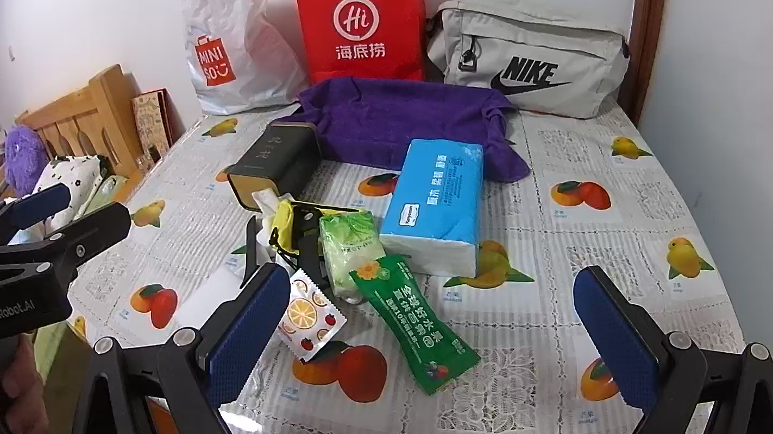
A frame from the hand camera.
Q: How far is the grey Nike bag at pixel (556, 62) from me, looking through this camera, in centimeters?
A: 52.6 centimeters
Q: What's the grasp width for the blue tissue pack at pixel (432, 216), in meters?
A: 0.084 meters
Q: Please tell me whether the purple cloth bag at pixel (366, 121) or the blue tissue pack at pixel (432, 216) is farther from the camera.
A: The purple cloth bag
